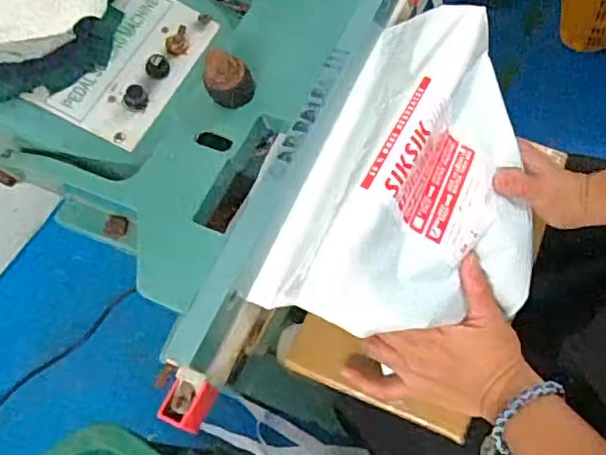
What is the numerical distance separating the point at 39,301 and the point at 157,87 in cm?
86.8

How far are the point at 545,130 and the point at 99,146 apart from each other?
1.126m

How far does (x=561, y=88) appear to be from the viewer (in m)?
1.266

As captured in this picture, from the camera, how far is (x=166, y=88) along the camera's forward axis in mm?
472

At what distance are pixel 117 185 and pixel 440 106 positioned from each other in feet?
0.749

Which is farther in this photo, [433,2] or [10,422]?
[10,422]

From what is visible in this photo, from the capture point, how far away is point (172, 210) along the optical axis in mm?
409

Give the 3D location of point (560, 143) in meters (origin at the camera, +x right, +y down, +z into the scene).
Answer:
(0.613, -0.196, 1.300)

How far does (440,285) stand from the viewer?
41.9 cm

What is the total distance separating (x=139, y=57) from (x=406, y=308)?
0.932ft

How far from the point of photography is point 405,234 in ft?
1.306

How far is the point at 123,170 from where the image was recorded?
45.9 cm

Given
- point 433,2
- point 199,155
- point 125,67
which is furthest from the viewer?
point 433,2

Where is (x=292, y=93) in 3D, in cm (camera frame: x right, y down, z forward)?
(-0.8, -10.1, 43.5)

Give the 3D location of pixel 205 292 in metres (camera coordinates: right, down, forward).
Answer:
(-0.060, 0.039, 0.408)

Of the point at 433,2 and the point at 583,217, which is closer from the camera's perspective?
the point at 583,217

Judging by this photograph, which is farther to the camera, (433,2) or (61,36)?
(433,2)

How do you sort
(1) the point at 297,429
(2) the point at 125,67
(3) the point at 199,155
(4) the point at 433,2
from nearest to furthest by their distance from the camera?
(3) the point at 199,155, (2) the point at 125,67, (4) the point at 433,2, (1) the point at 297,429

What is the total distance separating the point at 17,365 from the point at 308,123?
100.0cm

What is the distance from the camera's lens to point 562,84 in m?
1.264

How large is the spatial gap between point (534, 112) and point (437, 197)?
3.331 ft

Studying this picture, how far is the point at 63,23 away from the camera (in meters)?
0.445

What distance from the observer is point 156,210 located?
0.408m
